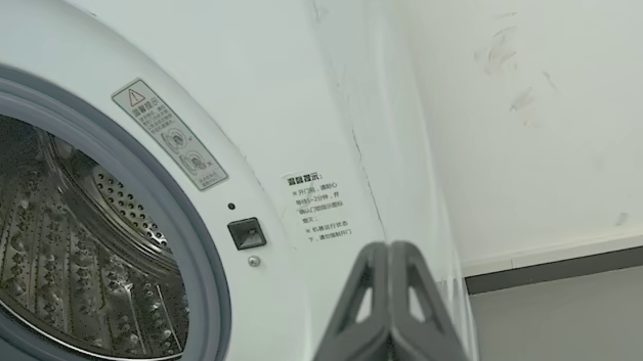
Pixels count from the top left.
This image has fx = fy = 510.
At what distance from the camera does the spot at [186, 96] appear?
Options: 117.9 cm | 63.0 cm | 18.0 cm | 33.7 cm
33.7 cm

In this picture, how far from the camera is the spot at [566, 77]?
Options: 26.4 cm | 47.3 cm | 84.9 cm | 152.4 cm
84.9 cm

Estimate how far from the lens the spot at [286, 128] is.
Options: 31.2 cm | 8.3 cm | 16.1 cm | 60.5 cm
31.2 cm

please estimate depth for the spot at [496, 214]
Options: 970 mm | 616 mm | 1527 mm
970 mm

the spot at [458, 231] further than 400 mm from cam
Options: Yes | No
Yes

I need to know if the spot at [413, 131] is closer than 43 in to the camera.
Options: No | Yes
Yes

